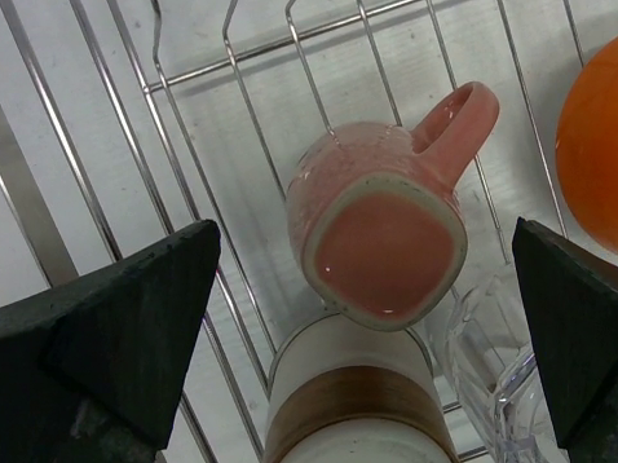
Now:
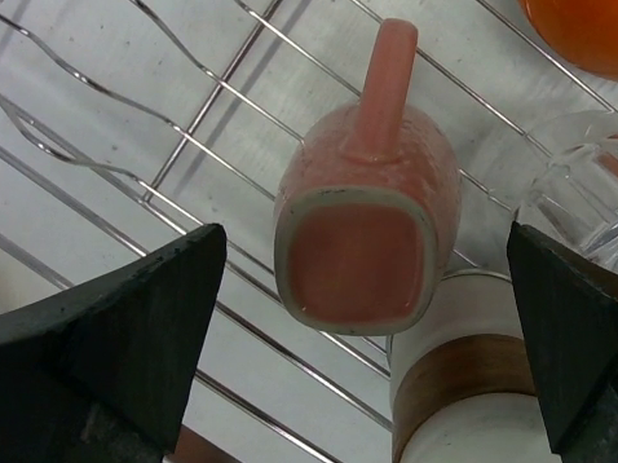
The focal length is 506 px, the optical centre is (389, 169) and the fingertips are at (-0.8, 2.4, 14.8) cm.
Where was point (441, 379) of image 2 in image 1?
[343, 395]
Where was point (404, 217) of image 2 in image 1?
[446, 240]
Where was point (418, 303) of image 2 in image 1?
[415, 311]
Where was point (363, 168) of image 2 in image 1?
[432, 183]
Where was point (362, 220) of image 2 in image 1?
[415, 223]
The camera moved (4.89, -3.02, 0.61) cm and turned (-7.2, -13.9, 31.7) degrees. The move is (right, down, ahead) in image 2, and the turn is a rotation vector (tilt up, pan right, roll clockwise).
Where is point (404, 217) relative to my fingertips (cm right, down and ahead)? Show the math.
In image 1: (446, 240)
Lens distortion: small
With the camera's turn undone = (446, 240) rotated by (7.2, 13.9, -31.7) degrees = (583, 104)
Parallax in x = 583 − 404 = 179 px
Pixels from centre = 583 − 389 = 194 px
Depth = (focal length × move right − pixels from centre × move ahead) / parallax = (506 × 4.89 − 194 × 0.61) / 179 = (2474.34 − 118.34) / 179 = 2356 / 179 = 13.2 cm
Right of the camera = (x − centre x) × depth / focal length = (404 − 389) × 13.2 / 506 = 0.4 cm
Down from the camera = (y − centre y) × depth / focal length = (217 − 169) × 13.2 / 506 = 1.3 cm
From the fingertips = (right, down, depth) − fingertips = (0.4, 1.3, 13.2) − (-0.8, 2.4, 14.8) = (1.2, -1.1, -1.6) cm
Is that point where the fingertips would close? no
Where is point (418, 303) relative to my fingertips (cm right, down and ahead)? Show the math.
In image 1: (415, 311)
Lens distortion: small
With the camera's turn undone = (415, 311) rotated by (7.2, 13.9, -31.7) degrees = (591, 184)
Parallax in x = 591 − 418 = 173 px
Pixels from centre = 591 − 389 = 202 px
Depth = (focal length × move right − pixels from centre × move ahead) / parallax = (506 × 4.89 − 202 × 0.61) / 173 = (2474.34 − 123.22) / 173 = 2351.12 / 173 = 13.6 cm
Right of the camera = (x − centre x) × depth / focal length = (418 − 389) × 13.6 / 506 = 0.8 cm
Down from the camera = (y − centre y) × depth / focal length = (303 − 169) × 13.6 / 506 = 3.6 cm
From the fingertips = (right, down, depth) − fingertips = (0.8, 3.6, 13.6) − (-0.8, 2.4, 14.8) = (1.6, 1.2, -1.2) cm
Is that point where the fingertips would close? yes
